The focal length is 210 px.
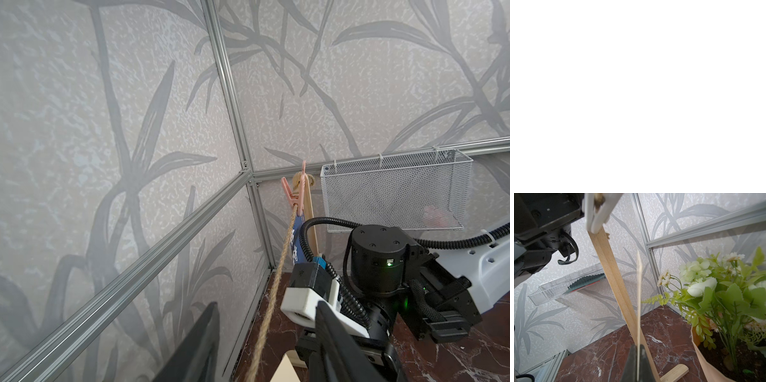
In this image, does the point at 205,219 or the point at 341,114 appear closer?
the point at 205,219

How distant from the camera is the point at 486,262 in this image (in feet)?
0.791

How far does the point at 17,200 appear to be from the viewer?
265 millimetres

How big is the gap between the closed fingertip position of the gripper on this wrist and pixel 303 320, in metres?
0.117

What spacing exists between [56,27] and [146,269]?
352mm

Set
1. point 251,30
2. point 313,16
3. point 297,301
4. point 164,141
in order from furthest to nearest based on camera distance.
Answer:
point 251,30
point 313,16
point 164,141
point 297,301

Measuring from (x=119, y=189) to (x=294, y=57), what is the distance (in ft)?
1.827

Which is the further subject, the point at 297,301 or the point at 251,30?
the point at 251,30

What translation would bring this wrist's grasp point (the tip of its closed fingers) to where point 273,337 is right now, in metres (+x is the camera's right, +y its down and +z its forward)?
(0.048, 0.343, 0.518)

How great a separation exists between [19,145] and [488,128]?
0.924m

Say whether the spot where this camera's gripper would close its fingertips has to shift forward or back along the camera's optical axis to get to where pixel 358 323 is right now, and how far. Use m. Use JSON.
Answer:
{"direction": "forward", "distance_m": 0.111}

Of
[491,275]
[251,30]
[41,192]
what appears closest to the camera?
[491,275]

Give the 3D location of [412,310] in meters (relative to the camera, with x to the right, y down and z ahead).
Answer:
(0.193, 0.137, 0.252)

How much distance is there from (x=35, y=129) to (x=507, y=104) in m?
0.929

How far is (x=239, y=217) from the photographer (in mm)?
738

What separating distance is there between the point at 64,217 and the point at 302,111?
0.606m

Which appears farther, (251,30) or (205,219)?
(251,30)

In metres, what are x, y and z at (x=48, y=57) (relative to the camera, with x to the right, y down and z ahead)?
(-0.273, -0.167, 0.300)

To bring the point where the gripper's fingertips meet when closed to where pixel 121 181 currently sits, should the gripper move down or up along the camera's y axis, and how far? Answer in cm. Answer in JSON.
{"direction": "up", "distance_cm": 6.7}

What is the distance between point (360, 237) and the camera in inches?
9.92

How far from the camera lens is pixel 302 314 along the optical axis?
17.9cm

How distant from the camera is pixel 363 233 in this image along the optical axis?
261 mm

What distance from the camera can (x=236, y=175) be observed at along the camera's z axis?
0.729m

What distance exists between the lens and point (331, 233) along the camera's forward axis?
31.12 inches

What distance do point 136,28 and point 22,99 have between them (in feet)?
0.815

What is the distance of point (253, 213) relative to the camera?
836 millimetres

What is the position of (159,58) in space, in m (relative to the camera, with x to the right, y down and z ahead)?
(-0.204, -0.266, 0.472)
